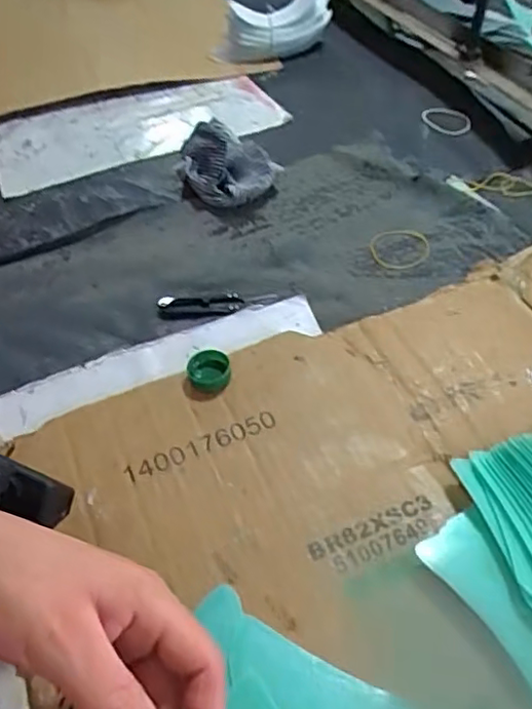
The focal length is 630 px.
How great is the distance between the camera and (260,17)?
0.84 meters

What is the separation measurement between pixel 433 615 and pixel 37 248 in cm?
46.7

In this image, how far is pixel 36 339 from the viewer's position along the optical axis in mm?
518

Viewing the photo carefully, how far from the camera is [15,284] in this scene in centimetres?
56.0

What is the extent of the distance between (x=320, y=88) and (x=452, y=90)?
190 mm

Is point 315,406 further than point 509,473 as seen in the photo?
Yes

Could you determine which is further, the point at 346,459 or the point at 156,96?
the point at 156,96

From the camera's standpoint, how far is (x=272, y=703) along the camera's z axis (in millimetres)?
319

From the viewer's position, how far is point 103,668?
0.24m

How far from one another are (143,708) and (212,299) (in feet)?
1.15

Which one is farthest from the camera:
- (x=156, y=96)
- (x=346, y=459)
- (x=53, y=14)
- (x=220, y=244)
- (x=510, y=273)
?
(x=53, y=14)

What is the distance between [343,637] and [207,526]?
0.10 metres

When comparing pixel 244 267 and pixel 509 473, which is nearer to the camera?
pixel 509 473

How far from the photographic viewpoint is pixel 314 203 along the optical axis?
0.62 metres

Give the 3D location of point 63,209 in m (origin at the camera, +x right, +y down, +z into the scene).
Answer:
(-0.206, -0.147, 0.639)

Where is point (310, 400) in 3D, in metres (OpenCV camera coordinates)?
(0.032, 0.033, 0.446)

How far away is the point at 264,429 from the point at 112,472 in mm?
106

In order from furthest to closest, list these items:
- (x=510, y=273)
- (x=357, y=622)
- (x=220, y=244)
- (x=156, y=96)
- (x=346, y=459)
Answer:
(x=156, y=96), (x=220, y=244), (x=510, y=273), (x=346, y=459), (x=357, y=622)

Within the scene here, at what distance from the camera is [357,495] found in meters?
0.40

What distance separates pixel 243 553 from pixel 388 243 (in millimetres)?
320

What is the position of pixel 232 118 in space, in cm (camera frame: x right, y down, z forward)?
(-4.0, -28.2, 75.7)

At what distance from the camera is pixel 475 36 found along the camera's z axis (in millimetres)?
728

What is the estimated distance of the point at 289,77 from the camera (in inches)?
33.35
